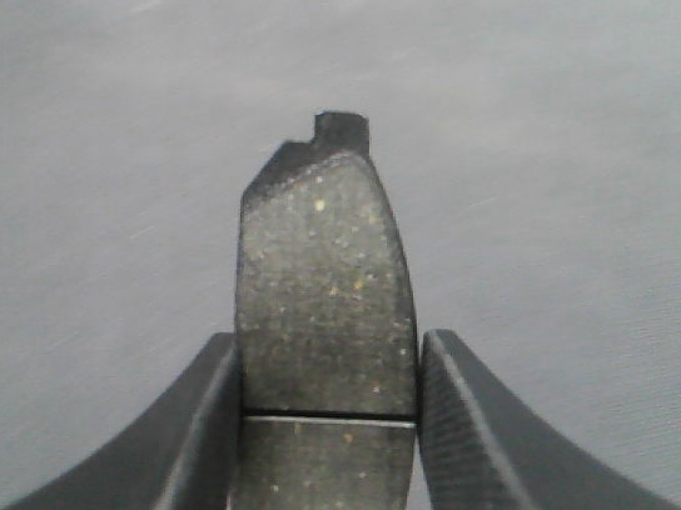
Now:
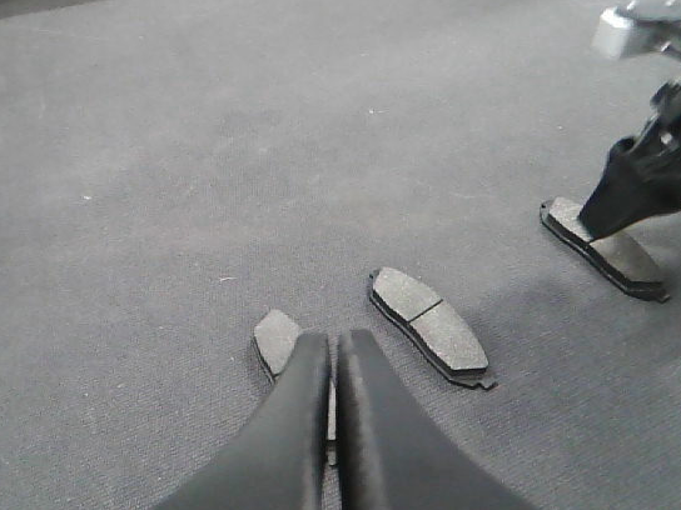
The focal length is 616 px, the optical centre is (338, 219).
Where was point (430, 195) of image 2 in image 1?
[525, 111]
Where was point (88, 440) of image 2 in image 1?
[96, 283]
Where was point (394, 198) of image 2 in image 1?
[485, 103]
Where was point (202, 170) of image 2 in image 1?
[276, 9]
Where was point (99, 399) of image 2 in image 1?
[116, 241]
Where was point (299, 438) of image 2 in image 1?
moved
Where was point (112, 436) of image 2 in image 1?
[122, 286]
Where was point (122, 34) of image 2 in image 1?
out of view
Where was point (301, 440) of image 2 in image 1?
moved
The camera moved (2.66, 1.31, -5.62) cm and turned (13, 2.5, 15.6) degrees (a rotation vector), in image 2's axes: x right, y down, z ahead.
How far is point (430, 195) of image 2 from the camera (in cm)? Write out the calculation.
Same point in image 1: (525, 111)
Lens distortion: small
With the camera's turn undone = (525, 111) rotated by (-13, -2.5, -15.6) degrees = (476, 210)
Shift in x = 476 - 430 = 46 px
Pixels from centre = 476 - 338 = 138 px
Depth = (focal length × move right - pixels from centre × move ahead) / shift = (616 × 2.66 - 138 × (-5.62)) / 46 = (1638.56 - (-775.56)) / 46 = 2414.12 / 46 = 52.5 cm
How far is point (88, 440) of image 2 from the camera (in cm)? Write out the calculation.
Same point in image 1: (96, 283)
Lens distortion: small
With the camera's turn undone = (96, 283) rotated by (-13, -2.5, -15.6) degrees = (96, 505)
Shift in y = 505 - 440 = 65 px
Pixels from centre = 505 - 219 = 286 px
Depth = (focal length × move down - pixels from centre × move ahead) / shift = (616 × 1.31 - 286 × (-5.62)) / 65 = (806.96 - (-1607.32)) / 65 = 2414.28 / 65 = 37.1 cm
